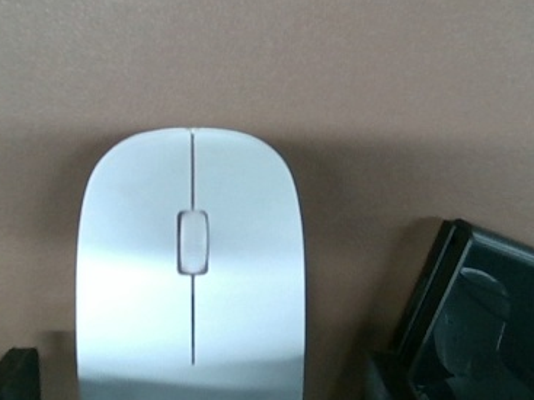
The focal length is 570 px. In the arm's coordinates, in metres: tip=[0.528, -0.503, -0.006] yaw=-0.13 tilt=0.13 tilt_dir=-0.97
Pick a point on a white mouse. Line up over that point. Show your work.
White mouse: at (192, 306)
Where the gripper would land: (203, 364)
Error right in the picture ≈ -0.003 m
Error up in the picture ≈ 0.027 m
Picture right, in the arm's axes = (cos(yaw), sin(yaw)) = (cos(-0.13), sin(-0.13)) = (0.992, -0.130)
Picture up, in the arm's axes = (-sin(yaw), cos(yaw)) = (0.130, 0.992)
Move = error right × picture right + error up × picture up = -0.003 × (0.992, -0.130) + 0.027 × (0.130, 0.992) = (0.001, 0.027) m
New position = tip + move = (0.528, -0.503) + (0.001, 0.027) = (0.529, -0.476) m
Length of the move = √(0.001² + 0.027²) = 0.027 m
Lined up before moving (within 0.02 m)? 0.027 ≥ 0.02, so no
